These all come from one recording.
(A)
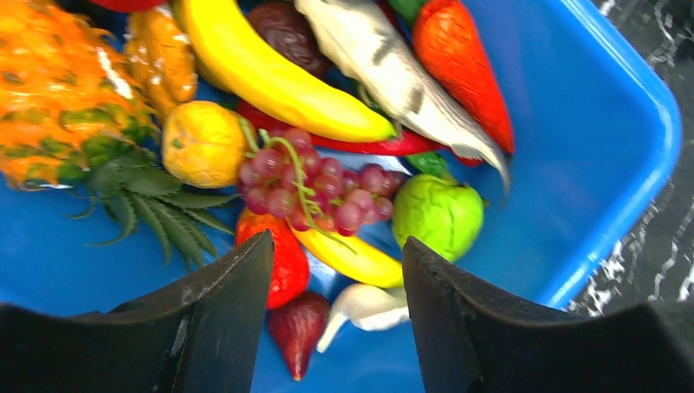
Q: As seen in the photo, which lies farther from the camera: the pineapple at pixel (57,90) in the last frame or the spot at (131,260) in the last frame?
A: the spot at (131,260) in the last frame
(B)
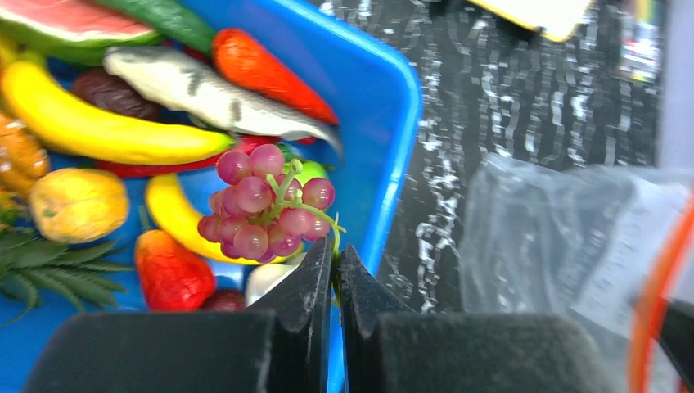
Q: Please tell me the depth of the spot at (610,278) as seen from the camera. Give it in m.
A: 0.278 metres
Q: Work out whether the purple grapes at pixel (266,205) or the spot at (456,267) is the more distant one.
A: the spot at (456,267)
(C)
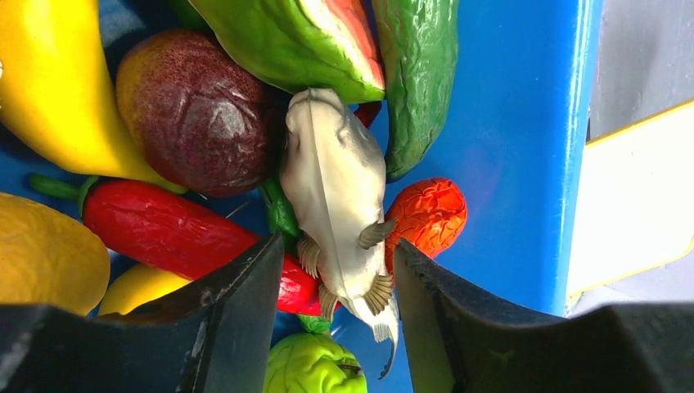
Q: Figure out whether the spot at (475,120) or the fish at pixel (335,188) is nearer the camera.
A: the fish at pixel (335,188)
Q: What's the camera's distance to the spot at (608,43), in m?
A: 0.414 metres
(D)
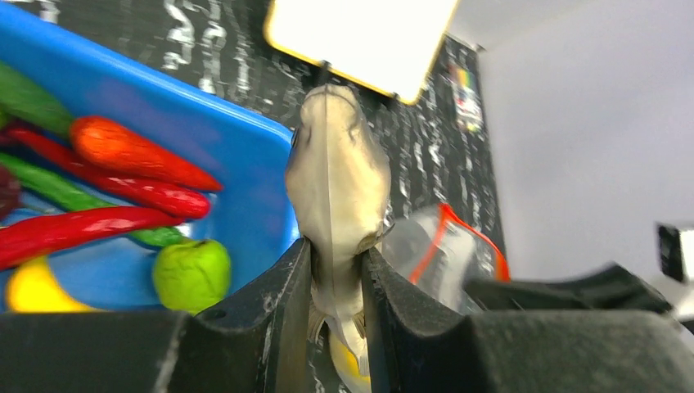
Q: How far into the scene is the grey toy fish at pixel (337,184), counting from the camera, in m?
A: 0.118 metres
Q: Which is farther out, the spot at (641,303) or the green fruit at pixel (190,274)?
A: the green fruit at pixel (190,274)
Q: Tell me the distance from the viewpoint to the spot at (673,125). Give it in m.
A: 0.637 metres
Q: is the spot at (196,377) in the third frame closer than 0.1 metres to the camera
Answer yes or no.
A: yes
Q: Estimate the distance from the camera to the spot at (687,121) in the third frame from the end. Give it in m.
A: 0.662 metres
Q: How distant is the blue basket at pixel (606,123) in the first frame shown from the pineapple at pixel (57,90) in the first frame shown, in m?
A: 0.308 metres
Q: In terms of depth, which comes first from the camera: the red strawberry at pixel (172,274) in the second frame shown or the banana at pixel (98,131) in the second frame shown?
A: the banana
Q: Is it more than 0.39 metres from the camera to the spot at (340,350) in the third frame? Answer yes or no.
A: no
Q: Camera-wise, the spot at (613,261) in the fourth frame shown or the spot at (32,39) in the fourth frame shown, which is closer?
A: the spot at (32,39) in the fourth frame shown
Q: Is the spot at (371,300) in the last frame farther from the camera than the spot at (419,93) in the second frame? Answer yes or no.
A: no
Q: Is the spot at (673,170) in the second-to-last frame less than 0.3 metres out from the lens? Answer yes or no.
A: no
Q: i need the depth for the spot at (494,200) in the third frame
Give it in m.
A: 0.162 metres
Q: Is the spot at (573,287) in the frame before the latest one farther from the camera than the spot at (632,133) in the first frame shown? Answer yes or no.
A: yes
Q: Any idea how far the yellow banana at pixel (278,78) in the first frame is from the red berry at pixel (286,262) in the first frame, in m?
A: 0.122 metres
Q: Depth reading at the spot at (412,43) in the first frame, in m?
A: 0.224 metres
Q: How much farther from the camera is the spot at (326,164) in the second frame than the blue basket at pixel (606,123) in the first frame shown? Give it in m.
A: 0.151 metres
